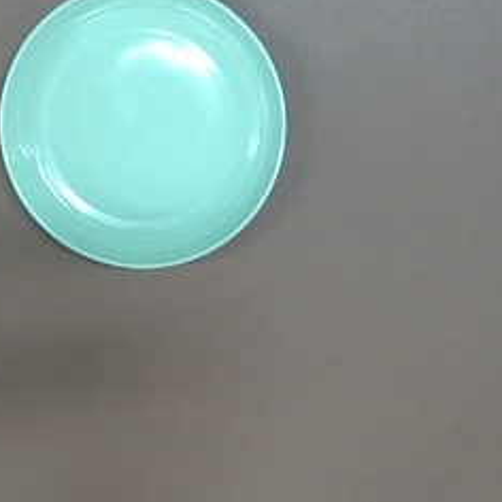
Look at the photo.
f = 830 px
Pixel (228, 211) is 0.6 inches above the tabletop.
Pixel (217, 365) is 0.0 inches above the tabletop.
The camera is 23.5 inches above the tabletop.
